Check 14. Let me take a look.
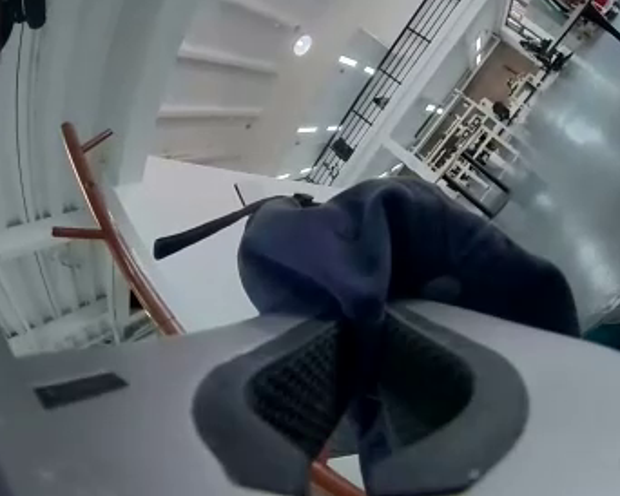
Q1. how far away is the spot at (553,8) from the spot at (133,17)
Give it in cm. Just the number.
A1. 668

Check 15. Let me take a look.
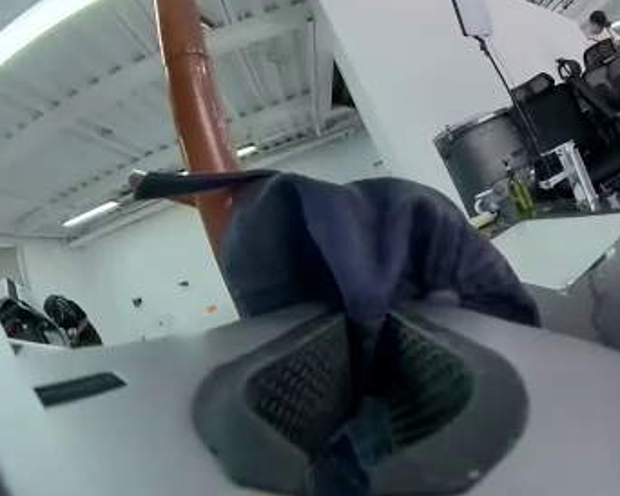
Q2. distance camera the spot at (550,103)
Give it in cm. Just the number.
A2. 130

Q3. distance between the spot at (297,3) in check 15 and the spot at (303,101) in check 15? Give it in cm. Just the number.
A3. 189

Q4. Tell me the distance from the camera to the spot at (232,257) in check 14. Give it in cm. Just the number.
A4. 251

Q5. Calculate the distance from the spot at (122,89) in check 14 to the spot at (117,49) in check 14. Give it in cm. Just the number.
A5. 26

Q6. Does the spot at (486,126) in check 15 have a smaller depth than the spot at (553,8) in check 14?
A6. yes

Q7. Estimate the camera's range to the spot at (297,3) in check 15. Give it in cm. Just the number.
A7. 181

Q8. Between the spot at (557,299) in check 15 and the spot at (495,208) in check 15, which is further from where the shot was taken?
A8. spot at (495,208) in check 15

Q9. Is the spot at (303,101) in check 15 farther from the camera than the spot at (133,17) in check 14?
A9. yes

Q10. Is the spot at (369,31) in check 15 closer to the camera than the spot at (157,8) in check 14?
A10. no

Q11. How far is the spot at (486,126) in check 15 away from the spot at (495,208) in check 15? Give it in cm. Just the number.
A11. 98

